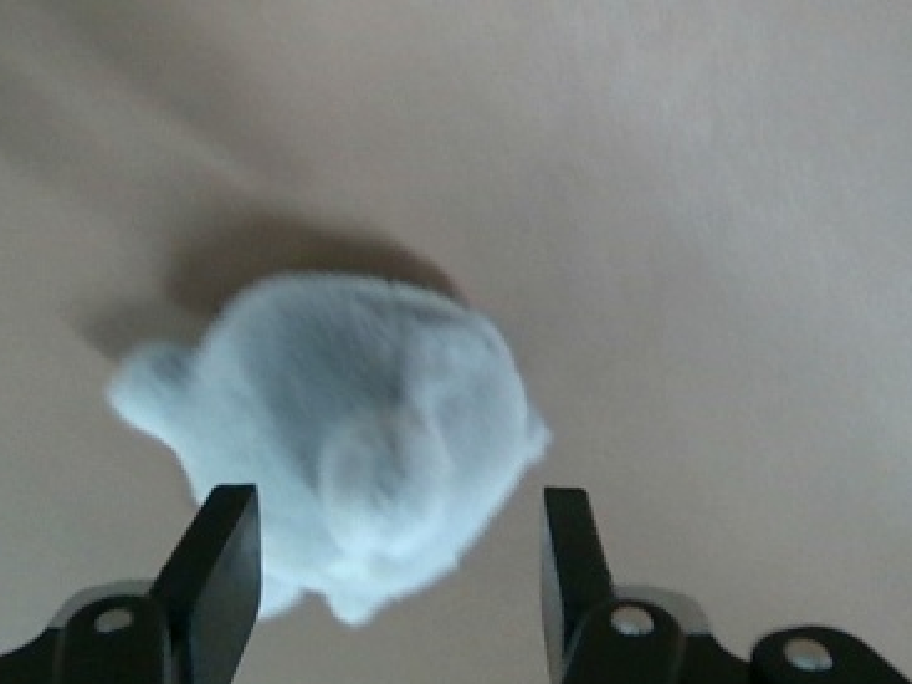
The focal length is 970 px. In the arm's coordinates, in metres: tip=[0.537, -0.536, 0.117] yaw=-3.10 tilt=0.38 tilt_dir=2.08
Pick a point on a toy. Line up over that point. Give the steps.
Toy: pixel (354, 436)
Where the gripper would land: (361, 365)
Offset right in the image: about -0.003 m
Offset up in the image: about -0.008 m
Image right, in the arm's axes = (cos(yaw), sin(yaw)) = (cos(-3.10), sin(-3.10)) = (-0.999, -0.042)
Image up, in the arm's axes = (-sin(yaw), cos(yaw)) = (0.042, -0.999)
Move = offset right * image right + offset up * image up = -0.003 * (-0.999, -0.042) + (-0.008) * (0.042, -0.999) = (0.003, 0.008) m
Goal = tip + move = (0.537, -0.536) + (0.003, 0.008) = (0.540, -0.528) m
Distance to move = sqrt(0.003^2 + 0.008^2) = 0.009 m
Lined up already (within 0.02 m)? 0.009 < 0.02, so yes
